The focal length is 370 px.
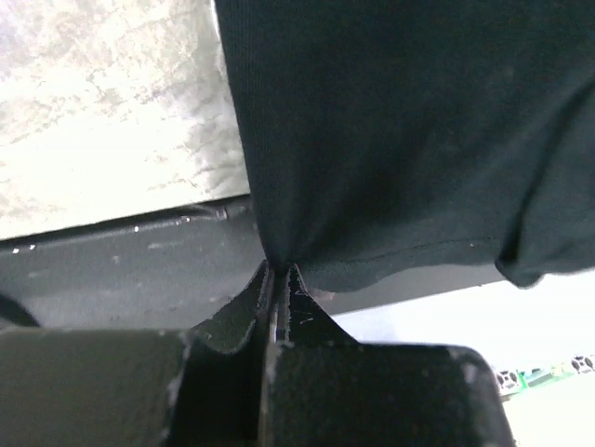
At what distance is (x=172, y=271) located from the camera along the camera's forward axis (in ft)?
0.542

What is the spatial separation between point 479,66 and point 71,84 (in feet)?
0.358

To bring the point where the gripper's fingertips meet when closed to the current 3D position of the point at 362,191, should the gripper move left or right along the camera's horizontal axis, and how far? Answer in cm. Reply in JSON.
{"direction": "right", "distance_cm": 3.1}

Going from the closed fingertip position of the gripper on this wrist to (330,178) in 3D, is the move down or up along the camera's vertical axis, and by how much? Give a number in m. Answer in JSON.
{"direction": "up", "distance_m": 0.034}

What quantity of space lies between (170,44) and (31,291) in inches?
5.43

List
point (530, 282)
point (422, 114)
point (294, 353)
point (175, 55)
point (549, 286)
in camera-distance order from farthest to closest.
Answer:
point (549, 286) → point (530, 282) → point (422, 114) → point (175, 55) → point (294, 353)

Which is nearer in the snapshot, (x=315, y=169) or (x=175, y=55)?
(x=175, y=55)

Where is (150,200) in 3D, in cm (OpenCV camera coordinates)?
(-5.2, -0.9, 13.0)

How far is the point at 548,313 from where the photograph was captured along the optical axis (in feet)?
1.032

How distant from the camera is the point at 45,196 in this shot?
0.394ft

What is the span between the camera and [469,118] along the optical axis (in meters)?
0.116

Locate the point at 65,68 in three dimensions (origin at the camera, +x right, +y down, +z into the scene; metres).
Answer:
(-0.056, -0.038, 0.087)

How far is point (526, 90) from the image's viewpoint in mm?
109

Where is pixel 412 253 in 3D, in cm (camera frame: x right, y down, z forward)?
(5.7, 1.4, 18.0)

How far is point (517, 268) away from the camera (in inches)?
7.83

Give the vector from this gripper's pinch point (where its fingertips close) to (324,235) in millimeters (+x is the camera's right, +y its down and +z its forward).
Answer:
(18, -14, 2)

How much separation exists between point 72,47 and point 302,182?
7.4cm

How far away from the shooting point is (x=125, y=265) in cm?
15.7

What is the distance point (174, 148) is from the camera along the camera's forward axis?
112mm

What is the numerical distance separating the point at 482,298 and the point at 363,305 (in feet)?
0.302

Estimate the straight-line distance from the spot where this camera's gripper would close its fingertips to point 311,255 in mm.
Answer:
17

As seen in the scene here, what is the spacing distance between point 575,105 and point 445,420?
13.0cm

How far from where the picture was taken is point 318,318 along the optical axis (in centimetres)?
8.7

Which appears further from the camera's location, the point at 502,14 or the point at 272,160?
the point at 272,160

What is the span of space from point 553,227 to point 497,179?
0.053 m

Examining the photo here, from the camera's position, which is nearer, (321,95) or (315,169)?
(321,95)

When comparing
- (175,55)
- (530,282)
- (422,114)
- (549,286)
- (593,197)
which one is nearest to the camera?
(175,55)
